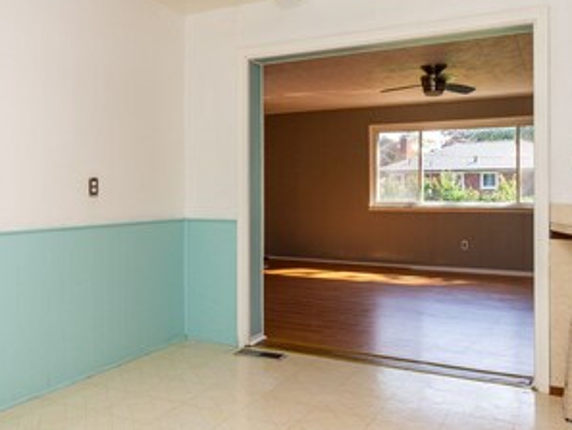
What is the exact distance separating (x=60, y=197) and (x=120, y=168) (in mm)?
550

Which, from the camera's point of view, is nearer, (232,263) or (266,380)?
(266,380)

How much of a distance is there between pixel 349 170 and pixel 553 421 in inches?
251

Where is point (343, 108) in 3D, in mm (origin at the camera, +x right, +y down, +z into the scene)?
(828, -1584, 9107)

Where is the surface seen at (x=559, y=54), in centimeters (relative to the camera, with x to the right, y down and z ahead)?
(144, -86, 337)

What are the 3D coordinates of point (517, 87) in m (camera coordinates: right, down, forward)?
(2.76, -1.55, 7.62)

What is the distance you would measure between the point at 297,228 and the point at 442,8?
20.1 feet

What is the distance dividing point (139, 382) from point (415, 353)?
1.81 m

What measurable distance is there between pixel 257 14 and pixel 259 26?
8 cm

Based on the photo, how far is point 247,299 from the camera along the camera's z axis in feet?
13.9

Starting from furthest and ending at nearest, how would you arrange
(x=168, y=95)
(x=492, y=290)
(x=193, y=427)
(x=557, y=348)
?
(x=492, y=290) > (x=168, y=95) > (x=557, y=348) > (x=193, y=427)

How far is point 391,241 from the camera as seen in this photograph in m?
8.87

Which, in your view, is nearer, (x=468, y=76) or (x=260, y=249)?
(x=260, y=249)

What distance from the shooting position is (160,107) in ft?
13.5

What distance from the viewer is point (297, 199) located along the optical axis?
375 inches

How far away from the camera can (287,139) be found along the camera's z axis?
9.53m

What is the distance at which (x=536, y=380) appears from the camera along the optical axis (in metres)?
3.44

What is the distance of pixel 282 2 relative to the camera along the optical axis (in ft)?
13.3

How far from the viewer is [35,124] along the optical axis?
3.08 meters

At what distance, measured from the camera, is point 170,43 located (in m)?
4.20

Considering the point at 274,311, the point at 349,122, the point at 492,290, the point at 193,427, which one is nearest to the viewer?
the point at 193,427

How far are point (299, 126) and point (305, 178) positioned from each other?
32.0 inches
